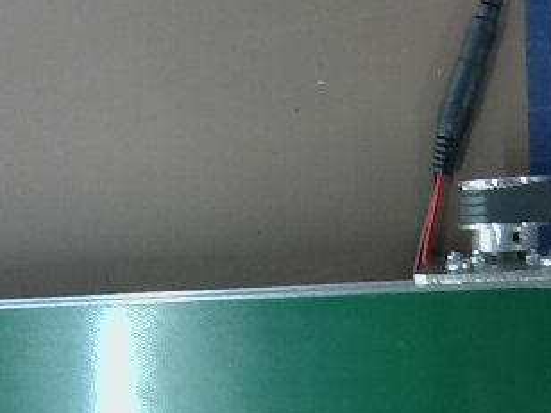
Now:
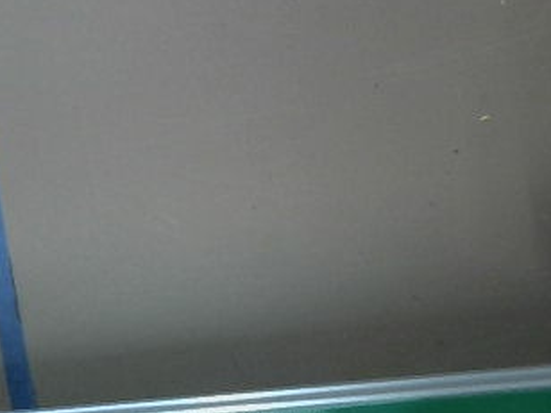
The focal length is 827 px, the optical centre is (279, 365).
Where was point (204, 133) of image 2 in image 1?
[90, 77]
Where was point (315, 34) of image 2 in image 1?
[187, 0]
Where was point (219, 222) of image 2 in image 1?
[99, 156]
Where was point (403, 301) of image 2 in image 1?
[250, 233]
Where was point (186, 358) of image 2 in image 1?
[67, 273]
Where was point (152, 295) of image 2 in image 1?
[39, 217]
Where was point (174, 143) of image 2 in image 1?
[63, 85]
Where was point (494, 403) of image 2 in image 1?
[290, 306]
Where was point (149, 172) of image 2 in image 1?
[40, 108]
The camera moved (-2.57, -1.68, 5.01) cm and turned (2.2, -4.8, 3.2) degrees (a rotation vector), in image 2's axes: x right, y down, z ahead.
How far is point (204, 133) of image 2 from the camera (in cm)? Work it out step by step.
Same point in image 1: (90, 77)
Lens distortion: small
Corrected for the turn = (90, 77) rotated by (-2.2, 4.8, -3.2) degrees = (149, 125)
Parallax in x = 149 - 204 = -55 px
Pixels from centre = 149 - 279 = -130 px
Depth = (focal length * move right - pixels from centre * move ahead) / parallax = (827 * (-2.57) - (-130) * 5.01) / (-55) = (-2125.39 - (-651.3)) / (-55) = -1474.09 / (-55) = 26.8 cm
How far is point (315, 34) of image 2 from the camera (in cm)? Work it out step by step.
Same point in image 1: (187, 0)
Lens distortion: small
Corrected for the turn = (187, 0) rotated by (-2.2, 4.8, -3.2) degrees = (239, 43)
Parallax in x = 239 - 315 = -76 px
Pixels from centre = 239 - 279 = -40 px
Depth = (focal length * move right - pixels from centre * move ahead) / parallax = (827 * (-2.57) - (-40) * 5.01) / (-76) = (-2125.39 - (-200.4)) / (-76) = -1924.99 / (-76) = 25.3 cm
